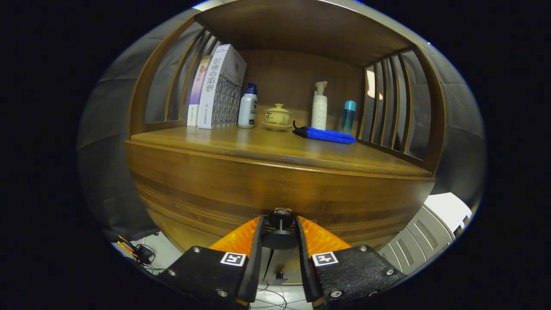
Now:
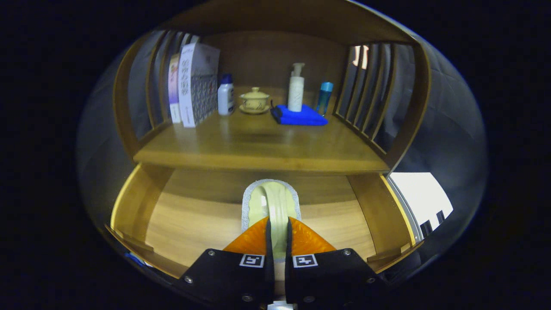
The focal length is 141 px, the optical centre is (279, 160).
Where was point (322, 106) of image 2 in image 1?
[346, 127]
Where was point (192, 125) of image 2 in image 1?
[207, 125]
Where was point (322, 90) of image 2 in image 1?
[346, 109]
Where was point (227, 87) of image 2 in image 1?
[251, 96]
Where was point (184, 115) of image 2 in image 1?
[201, 114]
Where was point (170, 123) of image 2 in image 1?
[184, 124]
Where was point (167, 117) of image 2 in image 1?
[182, 117]
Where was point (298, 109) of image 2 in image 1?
[323, 128]
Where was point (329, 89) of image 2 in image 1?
[353, 108]
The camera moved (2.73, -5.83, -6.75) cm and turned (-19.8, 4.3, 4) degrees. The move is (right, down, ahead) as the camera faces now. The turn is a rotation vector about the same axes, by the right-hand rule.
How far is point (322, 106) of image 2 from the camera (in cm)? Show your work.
Match in image 1: (346, 127)
Lens distortion: too large to triangulate
Depth ≈ 39.4 cm
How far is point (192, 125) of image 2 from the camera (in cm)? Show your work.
Match in image 1: (207, 125)
Lens distortion: too large to triangulate
Depth ≈ 28.2 cm
